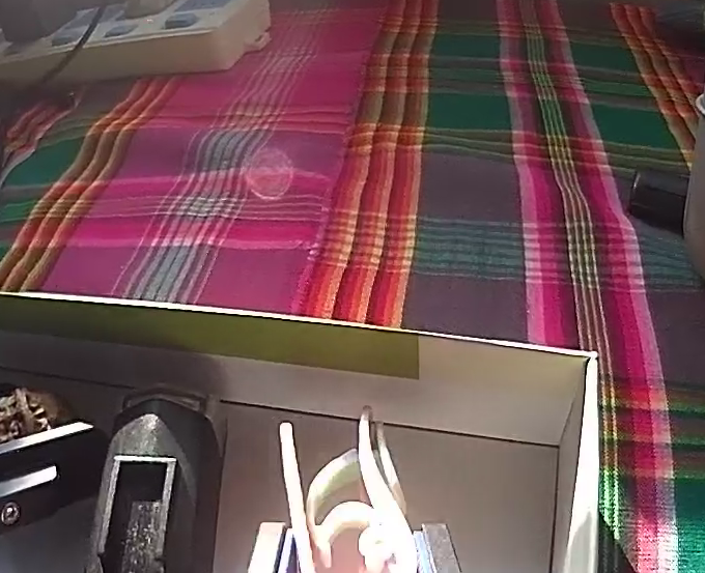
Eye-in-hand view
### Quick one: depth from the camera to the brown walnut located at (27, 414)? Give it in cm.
About 14.6 cm

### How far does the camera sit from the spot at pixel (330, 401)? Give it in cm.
About 15.4 cm

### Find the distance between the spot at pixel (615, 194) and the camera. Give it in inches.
About 8.9 in

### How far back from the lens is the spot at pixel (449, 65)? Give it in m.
About 0.313 m

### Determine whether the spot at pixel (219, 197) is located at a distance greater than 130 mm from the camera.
Yes

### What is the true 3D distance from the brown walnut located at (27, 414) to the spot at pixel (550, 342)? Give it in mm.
About 143 mm

